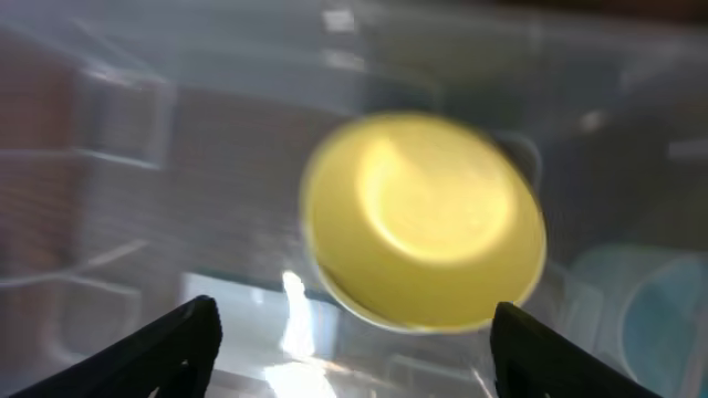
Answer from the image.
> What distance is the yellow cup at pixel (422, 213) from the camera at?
Close to 0.189 m.
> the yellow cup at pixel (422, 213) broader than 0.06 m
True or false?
True
